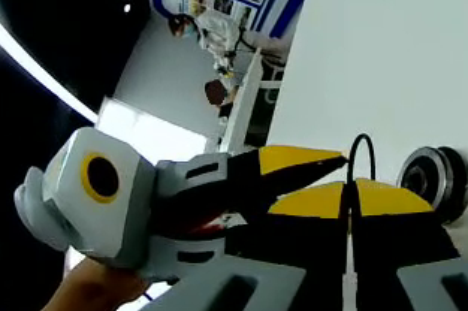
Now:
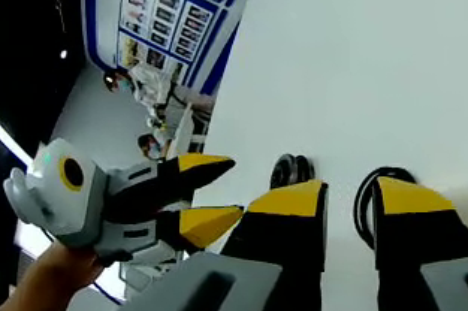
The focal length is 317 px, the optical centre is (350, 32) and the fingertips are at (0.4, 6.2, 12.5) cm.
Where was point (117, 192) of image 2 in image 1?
[171, 194]
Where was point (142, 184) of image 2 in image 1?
[207, 186]
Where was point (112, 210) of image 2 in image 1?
[163, 220]
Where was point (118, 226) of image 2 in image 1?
[171, 243]
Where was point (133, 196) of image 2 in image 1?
[192, 203]
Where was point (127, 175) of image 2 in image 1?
[185, 171]
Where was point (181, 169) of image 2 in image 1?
[263, 172]
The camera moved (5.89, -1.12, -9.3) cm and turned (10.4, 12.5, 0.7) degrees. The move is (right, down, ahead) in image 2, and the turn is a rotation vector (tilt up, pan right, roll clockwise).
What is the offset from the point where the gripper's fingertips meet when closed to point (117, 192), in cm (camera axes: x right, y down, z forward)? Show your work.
Match in image 1: (171, 194)
Lens distortion: too large to triangulate
Depth by eye ≈ 18.9 cm
Right of the camera ≈ -19.8 cm
Down from the camera ≈ 13.6 cm
Offset = (right, down, depth) − fingertips = (-19.8, 13.6, 18.9) − (0.4, 6.2, 12.5) = (-20.2, 7.4, 6.4) cm
Between the fingers? no
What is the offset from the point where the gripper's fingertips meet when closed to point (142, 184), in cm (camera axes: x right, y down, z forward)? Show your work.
Match in image 1: (207, 186)
Lens distortion: too large to triangulate
Depth by eye ≈ 20.1 cm
Right of the camera ≈ -17.4 cm
Down from the camera ≈ 12.7 cm
Offset = (right, down, depth) − fingertips = (-17.4, 12.7, 20.1) − (0.4, 6.2, 12.5) = (-17.8, 6.5, 7.6) cm
Between the fingers? no
